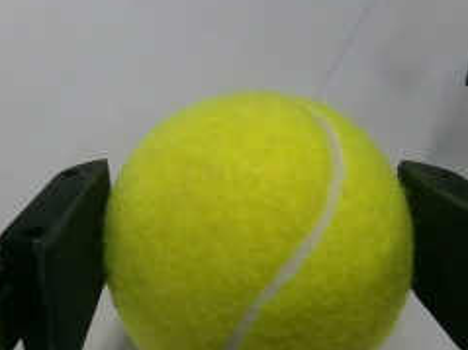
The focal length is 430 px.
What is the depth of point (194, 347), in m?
0.081
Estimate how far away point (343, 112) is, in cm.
19.9
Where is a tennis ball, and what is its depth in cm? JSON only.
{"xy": [257, 227], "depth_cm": 7.4}
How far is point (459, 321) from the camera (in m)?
0.086
